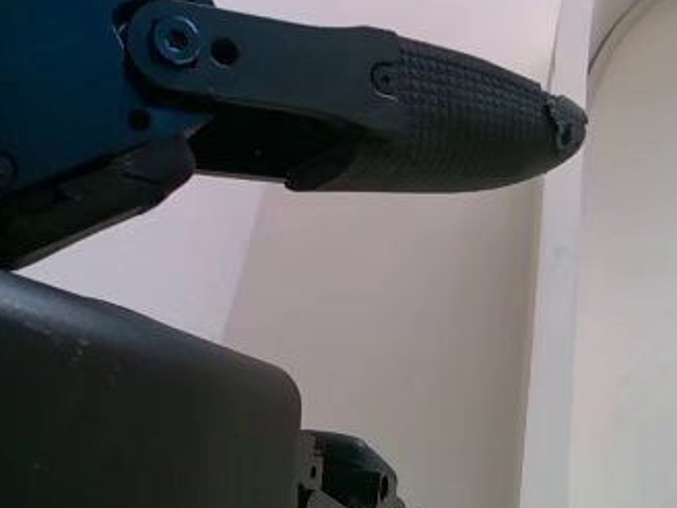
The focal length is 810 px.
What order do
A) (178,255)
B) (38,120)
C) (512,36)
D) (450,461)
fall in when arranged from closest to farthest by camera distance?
(38,120) < (178,255) < (450,461) < (512,36)

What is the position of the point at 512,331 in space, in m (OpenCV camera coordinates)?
(0.125, 0.055, 0.624)

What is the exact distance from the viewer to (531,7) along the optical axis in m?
0.739

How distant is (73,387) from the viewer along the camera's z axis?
69 millimetres

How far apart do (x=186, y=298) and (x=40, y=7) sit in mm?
395

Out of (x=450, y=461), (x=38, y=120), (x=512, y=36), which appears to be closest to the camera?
(x=38, y=120)

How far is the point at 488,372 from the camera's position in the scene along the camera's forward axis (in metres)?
0.612

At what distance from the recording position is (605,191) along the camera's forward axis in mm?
720

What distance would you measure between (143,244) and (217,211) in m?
0.090

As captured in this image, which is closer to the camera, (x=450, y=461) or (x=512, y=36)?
(x=450, y=461)

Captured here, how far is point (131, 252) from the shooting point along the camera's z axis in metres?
0.405

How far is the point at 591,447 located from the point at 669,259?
0.169 metres

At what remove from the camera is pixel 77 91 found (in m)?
0.084

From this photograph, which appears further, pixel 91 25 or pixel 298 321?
pixel 298 321

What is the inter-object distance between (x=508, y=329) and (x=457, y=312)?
0.126 feet

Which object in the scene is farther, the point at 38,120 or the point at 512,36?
the point at 512,36

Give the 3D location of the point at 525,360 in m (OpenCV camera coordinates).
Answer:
(0.119, 0.068, 0.555)

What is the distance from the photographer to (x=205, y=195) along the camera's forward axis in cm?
47.9

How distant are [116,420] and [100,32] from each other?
0.042m

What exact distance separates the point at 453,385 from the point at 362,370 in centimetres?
6.5

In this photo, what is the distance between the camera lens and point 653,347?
654 mm

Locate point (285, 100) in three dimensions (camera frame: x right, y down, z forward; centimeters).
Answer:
(-0.6, -1.8, 9.3)

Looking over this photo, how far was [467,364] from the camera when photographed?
0.614 metres
